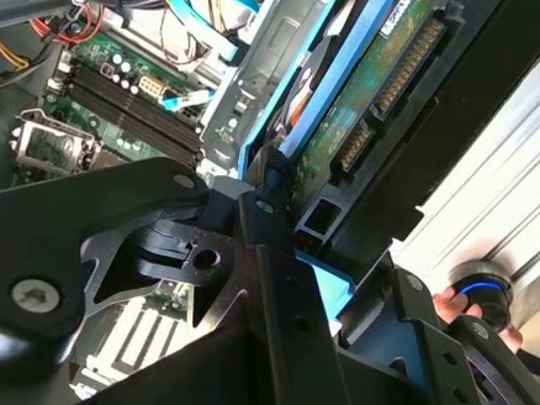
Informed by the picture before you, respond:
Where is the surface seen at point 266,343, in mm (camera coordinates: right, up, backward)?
(0, -22, -76)

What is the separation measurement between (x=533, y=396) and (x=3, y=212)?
110 millimetres

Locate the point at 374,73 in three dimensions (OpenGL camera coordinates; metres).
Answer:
(0.025, 0.030, -0.117)

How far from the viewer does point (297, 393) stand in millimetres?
69

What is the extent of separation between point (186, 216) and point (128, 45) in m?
0.372

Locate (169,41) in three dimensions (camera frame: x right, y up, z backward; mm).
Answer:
(-88, 140, -435)

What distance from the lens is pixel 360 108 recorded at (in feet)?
0.377

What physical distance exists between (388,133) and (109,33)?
15.39 inches

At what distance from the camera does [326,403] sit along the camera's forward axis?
69 mm

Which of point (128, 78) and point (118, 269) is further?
point (128, 78)

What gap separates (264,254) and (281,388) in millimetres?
32

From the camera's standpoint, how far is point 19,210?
0.265ft

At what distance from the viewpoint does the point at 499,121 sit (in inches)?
17.40

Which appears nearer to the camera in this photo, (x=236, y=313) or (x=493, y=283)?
(x=236, y=313)

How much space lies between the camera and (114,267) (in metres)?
0.107

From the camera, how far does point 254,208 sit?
116 mm

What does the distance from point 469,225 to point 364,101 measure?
1.379 ft

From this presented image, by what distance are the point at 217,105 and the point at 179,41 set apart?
15.3 centimetres

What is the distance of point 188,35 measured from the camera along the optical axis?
425 mm

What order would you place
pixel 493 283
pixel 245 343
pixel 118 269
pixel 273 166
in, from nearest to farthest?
pixel 245 343
pixel 118 269
pixel 273 166
pixel 493 283

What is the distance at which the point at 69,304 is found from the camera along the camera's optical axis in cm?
7.0

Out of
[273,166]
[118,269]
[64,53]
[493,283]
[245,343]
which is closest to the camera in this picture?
[245,343]
